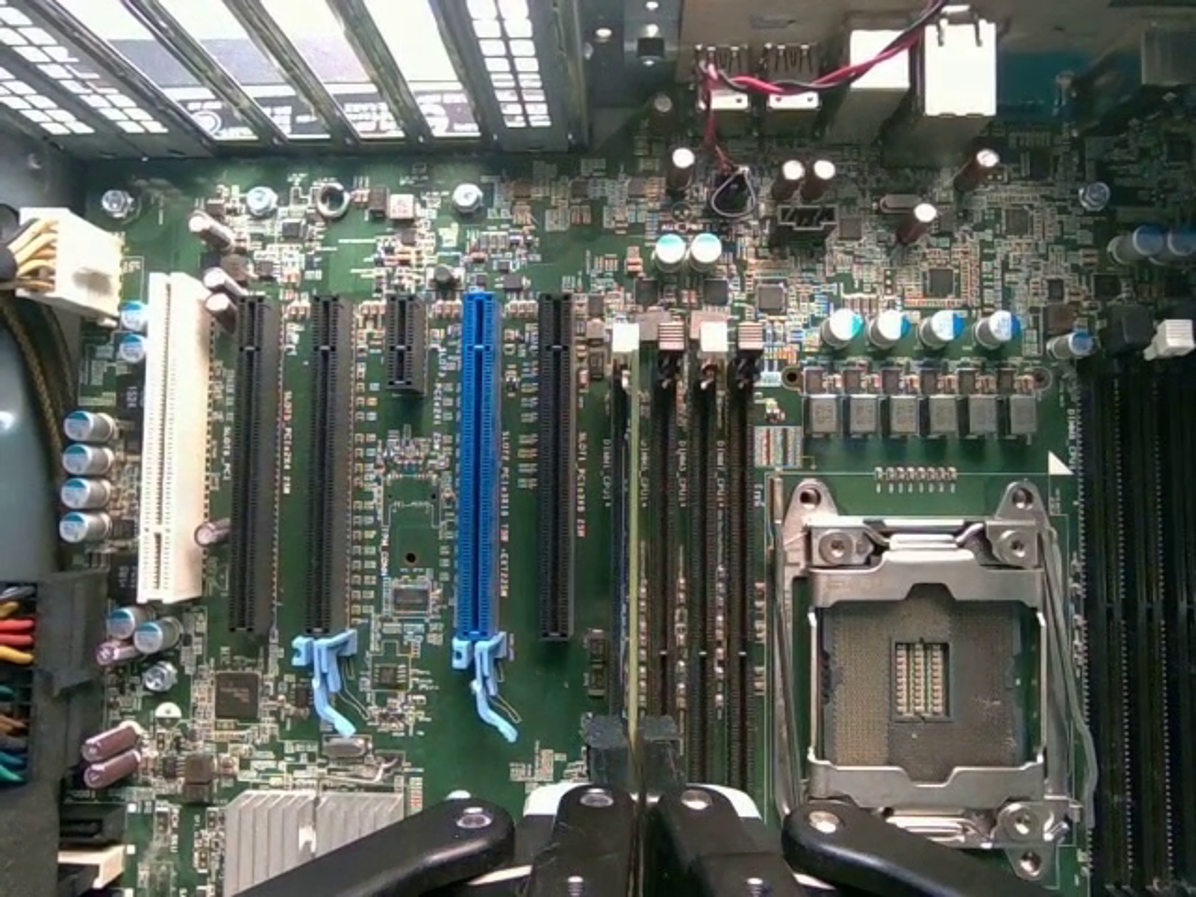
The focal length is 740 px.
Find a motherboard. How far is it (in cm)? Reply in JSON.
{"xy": [408, 563], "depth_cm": 20.0}
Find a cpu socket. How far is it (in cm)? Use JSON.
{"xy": [925, 654], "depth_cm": 19.2}
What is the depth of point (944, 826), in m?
0.19
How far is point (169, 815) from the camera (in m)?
0.20
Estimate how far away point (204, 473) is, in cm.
20.1
